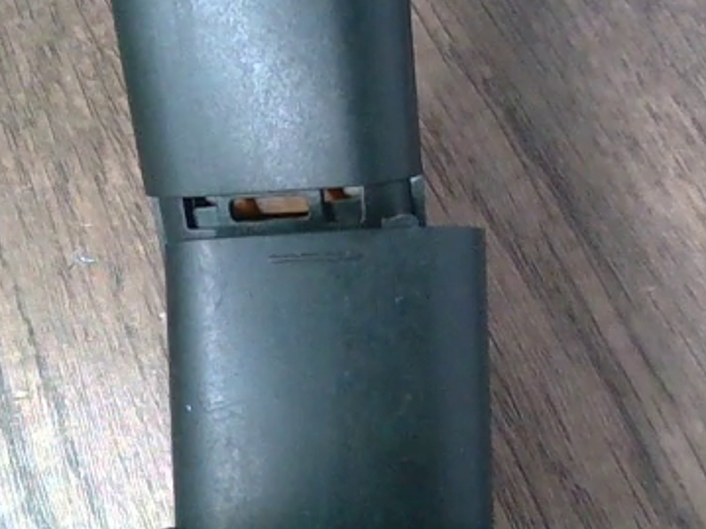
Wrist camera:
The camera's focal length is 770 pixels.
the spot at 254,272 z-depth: 0.09 m.
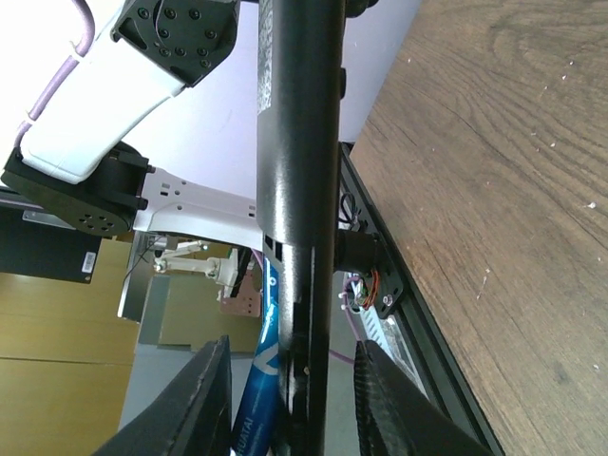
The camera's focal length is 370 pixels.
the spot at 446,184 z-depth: 0.45 m.
